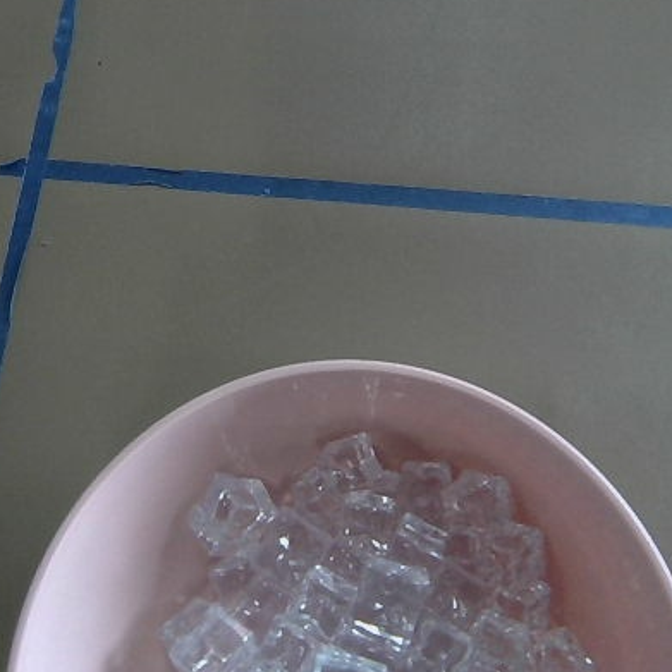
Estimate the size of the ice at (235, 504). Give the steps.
True span ~ 3.0 cm
Edges: (196, 535), (261, 484)
Span in pixels = sqrt((261 - 196)**2 + (535 - 484)**2) = 83 px
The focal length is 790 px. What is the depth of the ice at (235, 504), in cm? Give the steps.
Distance = focal length * true span / span in pixels = 790 * 3.0 / 83 = 28.6 cm
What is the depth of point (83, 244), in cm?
37.1
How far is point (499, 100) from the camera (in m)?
0.374
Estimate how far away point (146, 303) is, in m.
0.362
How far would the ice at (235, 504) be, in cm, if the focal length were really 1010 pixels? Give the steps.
Distance = focal length * true span / span in pixels = 1010 * 3.0 / 83 = 36.5 cm
